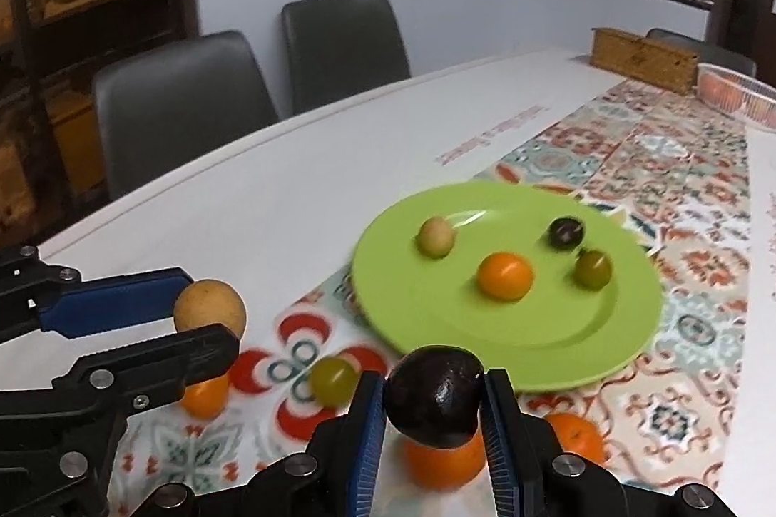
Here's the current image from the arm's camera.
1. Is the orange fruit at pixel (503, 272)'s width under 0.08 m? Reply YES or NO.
YES
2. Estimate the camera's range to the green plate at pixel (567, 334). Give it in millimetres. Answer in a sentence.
From where the picture was taken, the green plate at pixel (567, 334) is about 274 mm away.
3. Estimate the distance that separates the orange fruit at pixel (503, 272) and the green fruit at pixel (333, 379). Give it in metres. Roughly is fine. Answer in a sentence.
The vector from the orange fruit at pixel (503, 272) to the green fruit at pixel (333, 379) has a length of 0.13 m.
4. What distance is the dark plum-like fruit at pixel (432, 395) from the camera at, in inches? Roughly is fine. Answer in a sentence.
The distance from the camera to the dark plum-like fruit at pixel (432, 395) is 4 in.
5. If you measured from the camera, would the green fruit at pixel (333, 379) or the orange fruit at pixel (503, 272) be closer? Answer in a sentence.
Of the green fruit at pixel (333, 379) and the orange fruit at pixel (503, 272), nearest the camera position is the green fruit.
